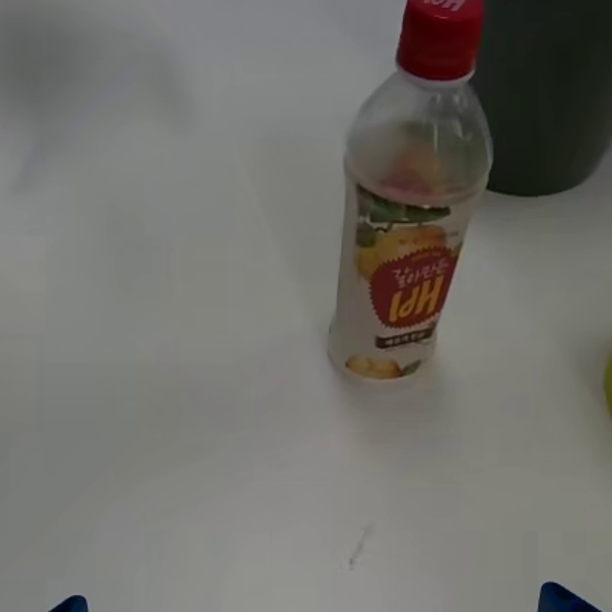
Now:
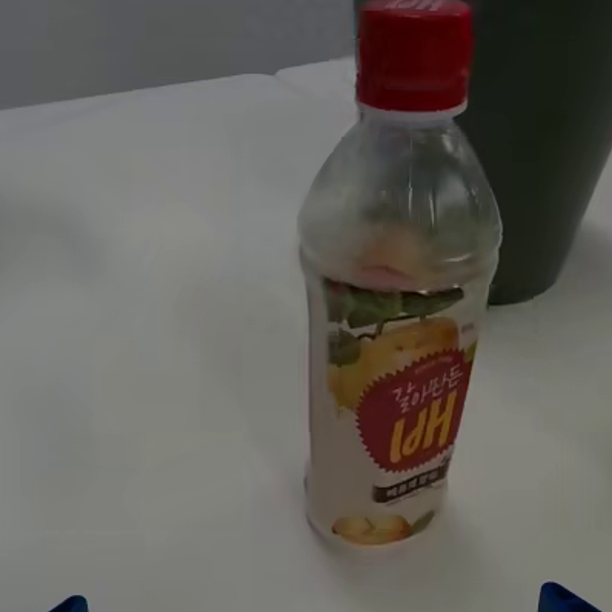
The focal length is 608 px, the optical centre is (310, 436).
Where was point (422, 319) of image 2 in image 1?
[419, 224]
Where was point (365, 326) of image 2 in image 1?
[380, 223]
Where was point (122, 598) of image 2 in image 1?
[190, 389]
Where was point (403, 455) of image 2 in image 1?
[399, 317]
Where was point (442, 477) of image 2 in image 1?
[428, 336]
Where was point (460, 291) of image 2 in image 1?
[447, 209]
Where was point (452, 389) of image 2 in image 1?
[440, 275]
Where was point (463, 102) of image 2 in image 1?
[471, 72]
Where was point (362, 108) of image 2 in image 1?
[398, 66]
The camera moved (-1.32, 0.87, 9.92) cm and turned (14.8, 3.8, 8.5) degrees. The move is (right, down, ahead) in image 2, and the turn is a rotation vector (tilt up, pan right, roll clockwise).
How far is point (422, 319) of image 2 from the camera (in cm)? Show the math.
Match in image 1: (419, 224)
Lens distortion: small
Without the rotation = (419, 224) rotated by (-14.8, -3.8, -8.5) degrees = (354, 380)
Disparity in x = 354 − 422 = -68 px
Pixels from centre = 354 − 310 = 44 px
Depth = (focal length × move right − pixels from centre × move ahead) / disparity = (608 × (-1.32) − 44 × 9.92) / (-68) = (-802.56 − 436.48) / (-68) = -1239.04 / (-68) = 18.2 cm
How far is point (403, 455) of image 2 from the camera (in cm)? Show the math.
Match in image 1: (399, 317)
Lens distortion: small
Without the rotation = (399, 317) rotated by (-14.8, -3.8, -8.5) degrees = (350, 467)
Disparity in x = 350 − 403 = -53 px
Pixels from centre = 350 − 310 = 40 px
Depth = (focal length × move right − pixels from centre × move ahead) / disparity = (608 × (-1.32) − 40 × 9.92) / (-53) = (-802.56 − 396.8) / (-53) = -1199.36 / (-53) = 22.6 cm
